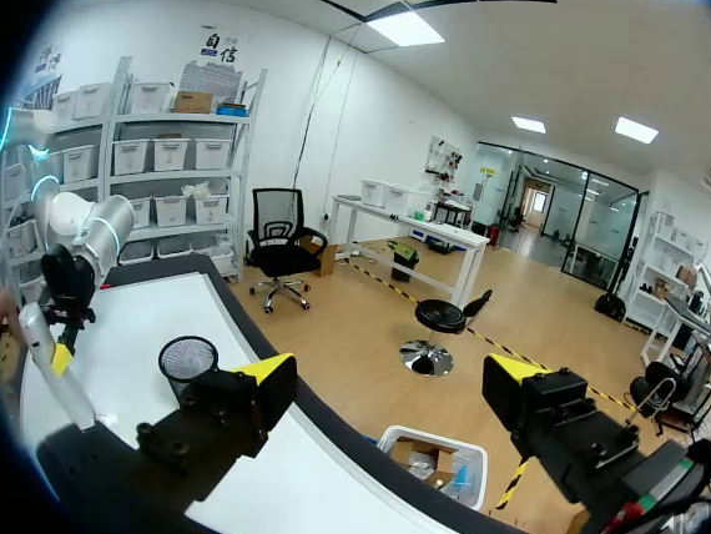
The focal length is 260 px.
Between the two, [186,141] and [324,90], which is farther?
[324,90]

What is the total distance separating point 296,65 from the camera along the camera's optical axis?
2183mm

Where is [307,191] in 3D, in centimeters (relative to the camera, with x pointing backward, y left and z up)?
(-294.7, 57.1, 87.2)

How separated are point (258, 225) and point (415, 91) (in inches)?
133.33

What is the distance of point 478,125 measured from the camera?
190.05 inches

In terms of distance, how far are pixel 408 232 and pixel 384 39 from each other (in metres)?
3.302

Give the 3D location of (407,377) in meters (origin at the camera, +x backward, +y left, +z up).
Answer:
(-1.490, -0.305, -0.679)

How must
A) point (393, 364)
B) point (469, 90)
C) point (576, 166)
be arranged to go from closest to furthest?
point (393, 364) → point (469, 90) → point (576, 166)

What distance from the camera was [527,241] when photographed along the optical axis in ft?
16.443

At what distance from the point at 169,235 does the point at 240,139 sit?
1.003m

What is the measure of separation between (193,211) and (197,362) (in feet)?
6.772

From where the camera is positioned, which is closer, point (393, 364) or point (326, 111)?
point (393, 364)

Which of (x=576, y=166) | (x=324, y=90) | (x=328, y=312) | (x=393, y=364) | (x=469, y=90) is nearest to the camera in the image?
(x=393, y=364)

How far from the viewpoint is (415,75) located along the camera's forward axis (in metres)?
3.146

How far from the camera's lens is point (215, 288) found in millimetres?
617

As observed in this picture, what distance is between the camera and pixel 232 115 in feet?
5.213

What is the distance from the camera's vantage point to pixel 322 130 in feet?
9.061

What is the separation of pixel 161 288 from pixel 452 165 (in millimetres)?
5402

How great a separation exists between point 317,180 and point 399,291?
1.606 metres

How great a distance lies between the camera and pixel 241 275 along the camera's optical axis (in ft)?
7.440

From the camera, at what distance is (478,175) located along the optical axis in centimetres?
541.3

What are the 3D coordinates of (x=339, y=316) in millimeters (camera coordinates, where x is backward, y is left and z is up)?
(-2035, 125, -384)

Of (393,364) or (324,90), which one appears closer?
(393,364)
